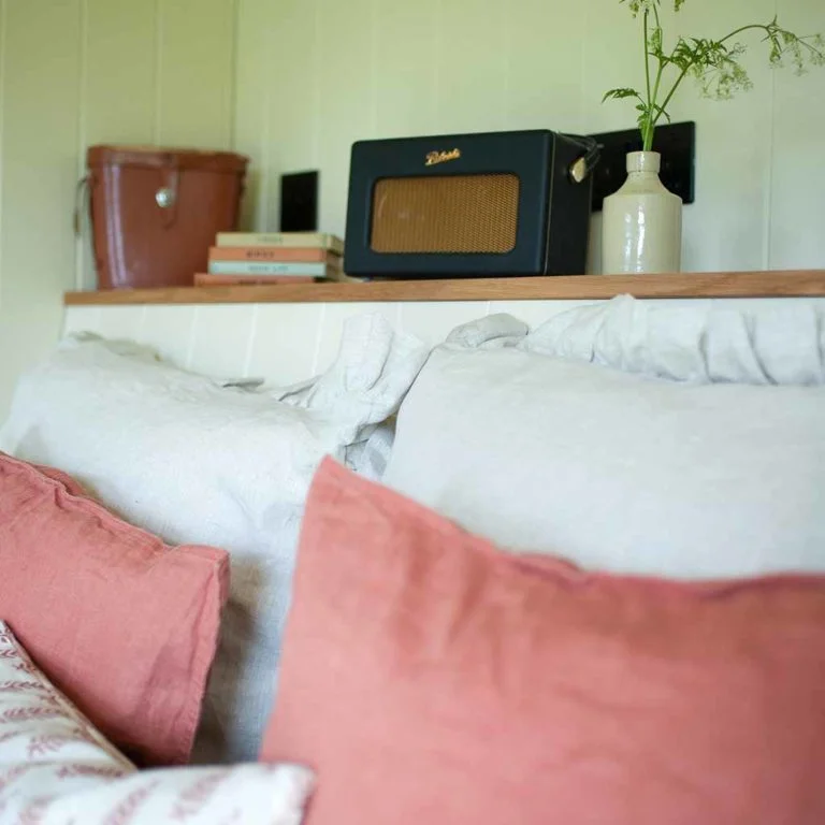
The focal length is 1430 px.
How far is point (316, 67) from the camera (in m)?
1.94
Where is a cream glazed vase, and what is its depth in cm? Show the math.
Position in the image: (641, 221)
Opposite edges: (638, 273), (646, 152)
Size in pixels = sqrt((646 - 638)**2 + (273 - 152)**2) = 121 px
True size ~ 12.5 cm
Depth = focal length * true size / size in pixels = 1430 * 12.5 / 121 = 147.7 cm
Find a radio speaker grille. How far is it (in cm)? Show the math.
Position in the image: (446, 214)
Opposite edges: (373, 217), (518, 211)
Size in pixels = sqrt((518 - 373)**2 + (217 - 211)**2) = 145 px
True size ~ 15.9 cm
Depth = focal length * true size / size in pixels = 1430 * 15.9 / 145 = 156.8 cm
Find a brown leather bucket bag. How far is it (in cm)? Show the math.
Position in the image: (159, 213)
Opposite edges: (95, 254), (245, 157)
Size in pixels = sqrt((245 - 95)**2 + (254 - 157)**2) = 179 px
True size ~ 23.4 cm
Depth = focal length * true size / size in pixels = 1430 * 23.4 / 179 = 186.9 cm
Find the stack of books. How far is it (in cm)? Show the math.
Position in the image: (273, 258)
Opposite edges: (194, 276), (343, 254)
Size in pixels = sqrt((343 - 194)**2 + (276 - 254)**2) = 151 px
True size ~ 18.5 cm
Depth = focal length * true size / size in pixels = 1430 * 18.5 / 151 = 175.2 cm
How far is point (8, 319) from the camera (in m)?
1.83
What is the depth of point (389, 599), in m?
1.02
